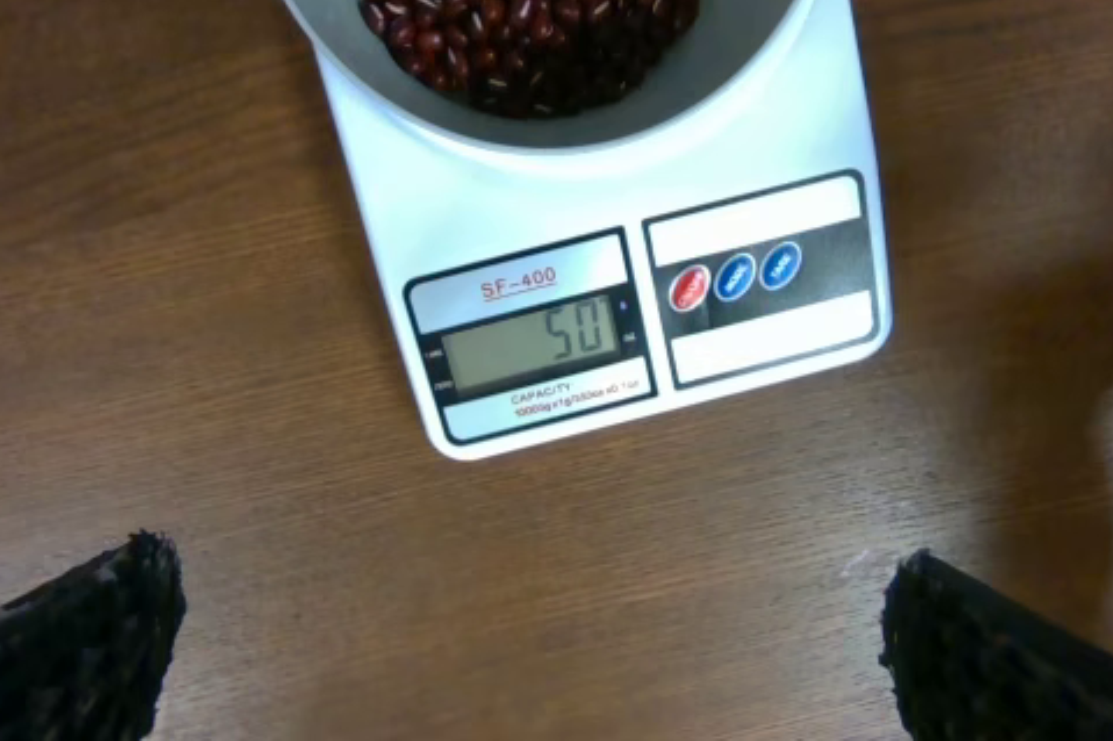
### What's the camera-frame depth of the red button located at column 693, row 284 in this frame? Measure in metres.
around 0.231 m

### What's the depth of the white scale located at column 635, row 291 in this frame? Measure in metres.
around 0.230 m

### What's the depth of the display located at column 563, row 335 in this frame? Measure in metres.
around 0.232 m

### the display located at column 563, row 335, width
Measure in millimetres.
around 18 mm

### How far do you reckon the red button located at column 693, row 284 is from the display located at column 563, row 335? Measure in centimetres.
around 4.3 cm

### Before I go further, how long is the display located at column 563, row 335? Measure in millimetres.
around 51 mm

